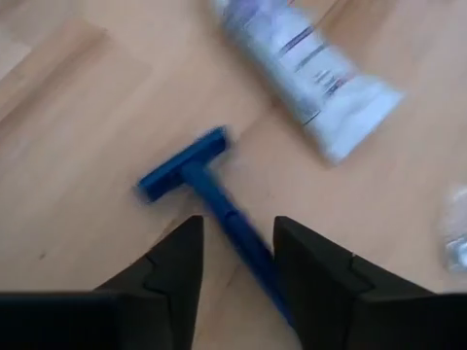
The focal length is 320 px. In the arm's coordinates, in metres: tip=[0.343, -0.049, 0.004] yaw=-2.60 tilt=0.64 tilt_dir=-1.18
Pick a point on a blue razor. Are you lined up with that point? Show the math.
Blue razor: at (214, 198)
Spot straight below the gripper: (237, 234)
Gap right in the image ~ -0.009 m
Gap up in the image ~ 0.012 m
Image right, in the arm's axes = (cos(yaw), sin(yaw)) = (cos(-2.60), sin(-2.60)) = (-0.857, -0.516)
Image up, in the arm's axes = (-sin(yaw), cos(yaw)) = (0.516, -0.857)
Move = gap right * image right + gap up * image up = -0.009 * (-0.857, -0.516) + 0.012 * (0.516, -0.857) = (0.014, -0.006) m
Goal = tip + move = (0.343, -0.049) + (0.014, -0.006) = (0.357, -0.055) m
Length of the move = sqrt(0.014**2 + (-0.006)**2) = 0.015 m
Lined up (within 0.02 m)? 0.015 < 0.02, so yes
